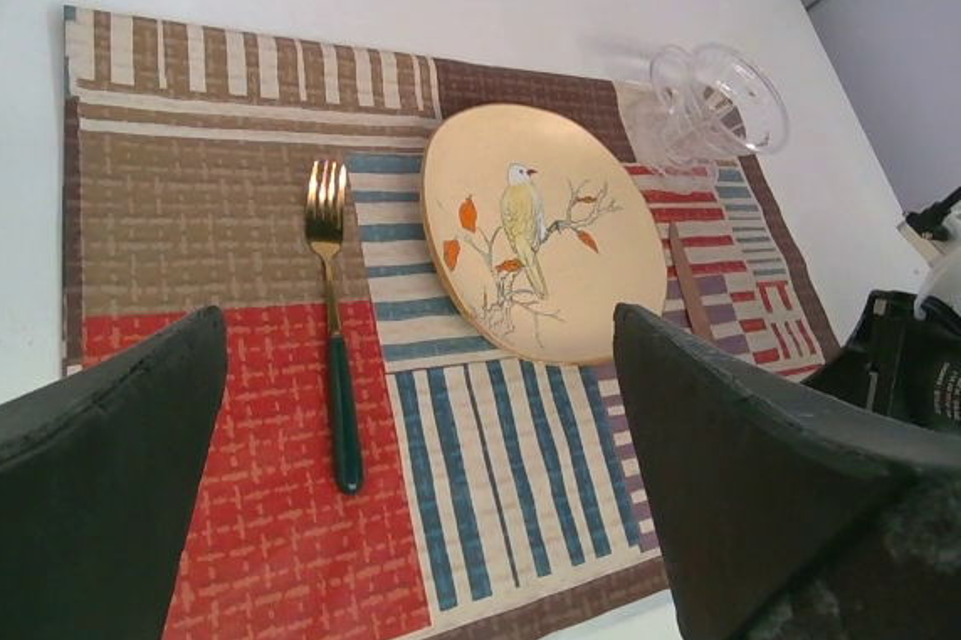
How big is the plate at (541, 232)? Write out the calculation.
True size: about 19.3 cm
Opposite edges: (477, 108), (602, 359)
Apparent size = sqrt((602 - 477)^2 + (359 - 108)^2) = 280 px
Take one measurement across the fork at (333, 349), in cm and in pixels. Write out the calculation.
True size: about 19.7 cm
Opposite edges: (323, 160), (342, 492)
Apparent size = sqrt((342 - 323)^2 + (492 - 160)^2) = 333 px
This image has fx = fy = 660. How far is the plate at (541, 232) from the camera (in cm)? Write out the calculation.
Distance = focal length * true size / apparent size = 660 * 19.3 / 280 = 45.5 cm
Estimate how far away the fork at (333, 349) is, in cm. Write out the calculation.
Distance = focal length * true size / apparent size = 660 * 19.7 / 333 = 39.0 cm
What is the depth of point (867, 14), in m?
0.83
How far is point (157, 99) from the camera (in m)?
0.39
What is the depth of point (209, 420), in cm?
13.6
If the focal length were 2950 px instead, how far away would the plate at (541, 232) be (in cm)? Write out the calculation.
Distance = focal length * true size / apparent size = 2950 * 19.3 / 280 = 203.3 cm
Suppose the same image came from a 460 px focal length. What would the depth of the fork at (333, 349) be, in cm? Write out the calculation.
Distance = focal length * true size / apparent size = 460 * 19.7 / 333 = 27.2 cm
